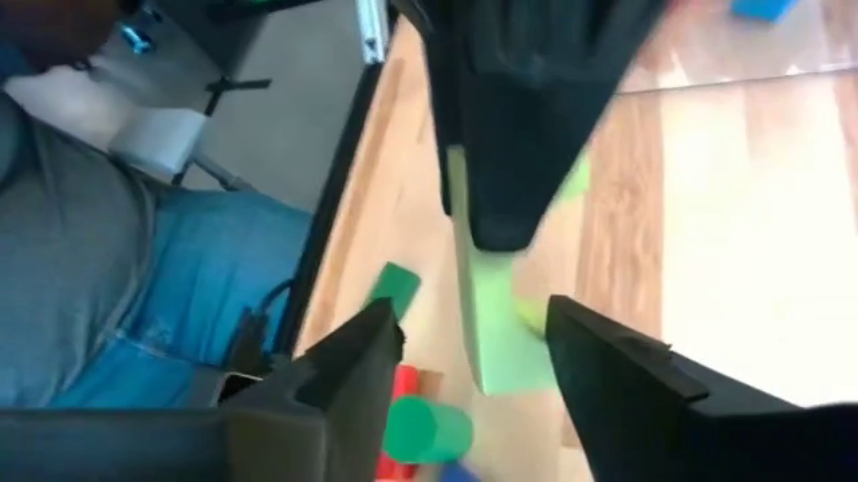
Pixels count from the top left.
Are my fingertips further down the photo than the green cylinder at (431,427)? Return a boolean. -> False.
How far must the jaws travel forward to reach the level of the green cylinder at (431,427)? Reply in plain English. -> Along the tool axis, the green cylinder at (431,427) sits beyond the tool tip by 57 mm.
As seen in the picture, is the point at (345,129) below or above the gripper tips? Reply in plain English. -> In the picture, the point at (345,129) is above the gripper tips.
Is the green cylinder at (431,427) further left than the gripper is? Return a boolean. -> true
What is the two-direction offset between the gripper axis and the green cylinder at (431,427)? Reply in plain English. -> To center the green cylinder at (431,427) on the tool axis, the gripper moves 13 mm left and 90 mm down.
